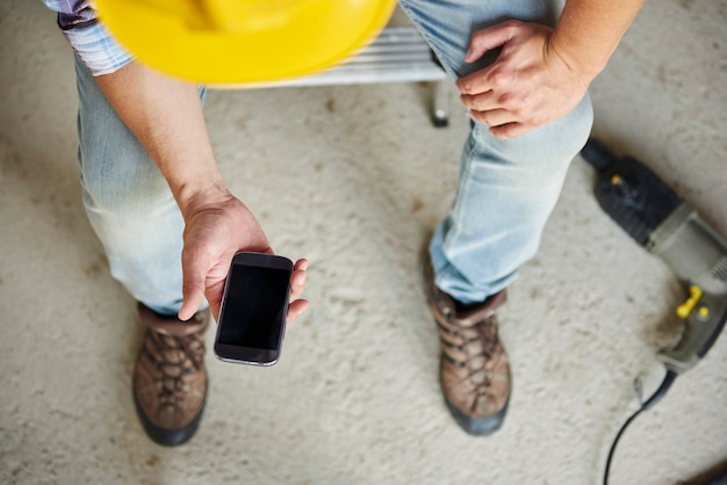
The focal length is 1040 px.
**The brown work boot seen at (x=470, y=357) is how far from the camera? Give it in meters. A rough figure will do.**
~1.62 m

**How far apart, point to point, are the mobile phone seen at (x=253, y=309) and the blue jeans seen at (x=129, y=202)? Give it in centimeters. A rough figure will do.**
~21 cm

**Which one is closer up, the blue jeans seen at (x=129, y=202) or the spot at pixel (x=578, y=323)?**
the blue jeans seen at (x=129, y=202)

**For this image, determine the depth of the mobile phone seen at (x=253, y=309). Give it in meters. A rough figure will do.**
~1.30 m

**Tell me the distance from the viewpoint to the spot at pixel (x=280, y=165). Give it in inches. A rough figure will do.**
~71 in

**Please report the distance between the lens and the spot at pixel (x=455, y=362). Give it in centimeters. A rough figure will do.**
~162 cm

